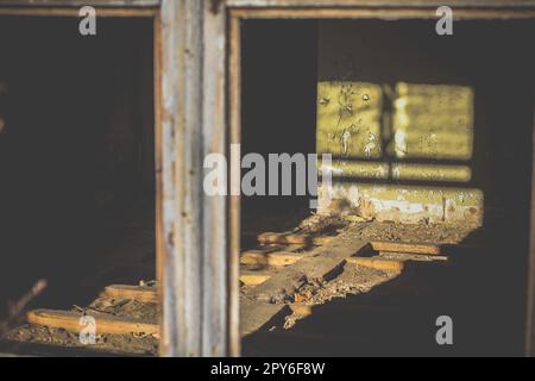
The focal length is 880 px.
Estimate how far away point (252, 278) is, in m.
6.891
